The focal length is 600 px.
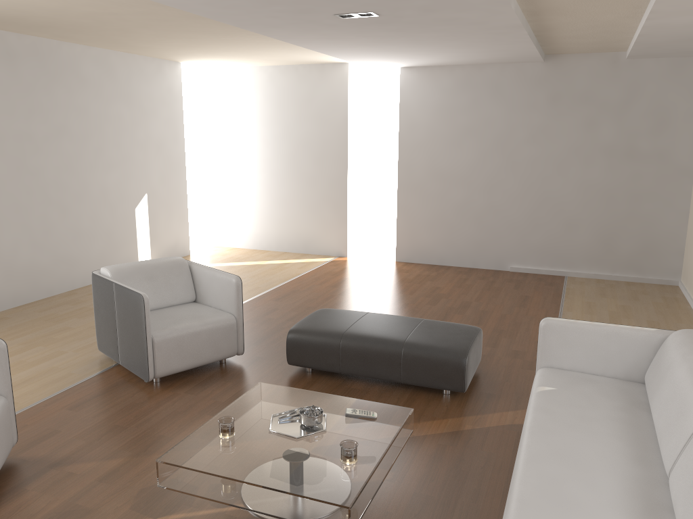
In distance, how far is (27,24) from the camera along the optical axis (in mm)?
5202

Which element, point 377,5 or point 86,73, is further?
point 86,73

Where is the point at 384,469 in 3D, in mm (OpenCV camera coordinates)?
(166, 928, 2651)

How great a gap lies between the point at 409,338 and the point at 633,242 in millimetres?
4213

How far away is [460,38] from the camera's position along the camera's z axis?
5.30 meters

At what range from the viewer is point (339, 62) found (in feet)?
25.6

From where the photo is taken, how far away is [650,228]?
6881mm

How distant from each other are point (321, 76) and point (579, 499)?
6776 mm

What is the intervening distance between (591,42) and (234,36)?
11.6ft

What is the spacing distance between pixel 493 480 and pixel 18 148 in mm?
5242

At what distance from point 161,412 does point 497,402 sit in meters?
2.11

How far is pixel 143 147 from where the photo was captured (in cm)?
739

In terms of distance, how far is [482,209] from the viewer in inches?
297

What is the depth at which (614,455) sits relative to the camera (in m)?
2.50

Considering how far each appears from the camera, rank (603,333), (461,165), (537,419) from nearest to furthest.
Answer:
(537,419)
(603,333)
(461,165)

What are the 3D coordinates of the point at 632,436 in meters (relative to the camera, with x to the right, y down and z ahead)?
(1.27, 0.79, 2.67)

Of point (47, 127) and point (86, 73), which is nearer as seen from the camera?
point (47, 127)

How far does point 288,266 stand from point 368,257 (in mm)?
1206

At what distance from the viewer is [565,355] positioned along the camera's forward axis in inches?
134

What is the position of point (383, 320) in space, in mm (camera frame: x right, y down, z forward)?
(268, 445, 4364)

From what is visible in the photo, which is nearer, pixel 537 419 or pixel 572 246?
pixel 537 419

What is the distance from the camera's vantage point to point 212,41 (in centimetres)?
609

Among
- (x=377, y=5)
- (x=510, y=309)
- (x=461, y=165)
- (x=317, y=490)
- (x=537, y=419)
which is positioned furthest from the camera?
(x=461, y=165)
